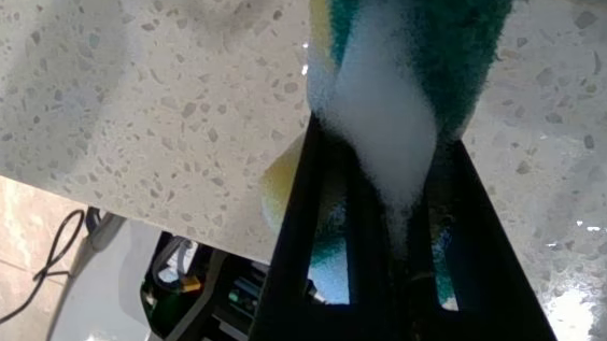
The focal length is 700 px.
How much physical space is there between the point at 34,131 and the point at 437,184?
177 millimetres

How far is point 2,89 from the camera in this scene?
9.41 inches

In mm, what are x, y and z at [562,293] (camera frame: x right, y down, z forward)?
(72, 34, 194)

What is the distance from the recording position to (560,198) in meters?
0.19

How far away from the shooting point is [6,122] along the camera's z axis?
0.24 metres

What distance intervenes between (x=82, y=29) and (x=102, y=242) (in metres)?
0.90

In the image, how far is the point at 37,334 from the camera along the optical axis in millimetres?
1530

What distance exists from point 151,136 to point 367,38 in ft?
0.45

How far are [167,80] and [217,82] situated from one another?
17 mm

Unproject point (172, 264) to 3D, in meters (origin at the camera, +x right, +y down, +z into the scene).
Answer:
(-0.198, 0.139, 1.054)

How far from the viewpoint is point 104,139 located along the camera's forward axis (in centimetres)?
23.1

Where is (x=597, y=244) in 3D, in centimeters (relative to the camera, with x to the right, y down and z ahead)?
(7.9, 2.0, 18.6)

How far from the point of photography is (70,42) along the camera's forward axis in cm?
22.3

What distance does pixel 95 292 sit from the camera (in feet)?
3.65

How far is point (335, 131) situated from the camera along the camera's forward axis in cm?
10.8

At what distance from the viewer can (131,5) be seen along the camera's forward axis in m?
0.21

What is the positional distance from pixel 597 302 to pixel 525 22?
80 mm

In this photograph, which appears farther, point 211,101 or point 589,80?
point 211,101
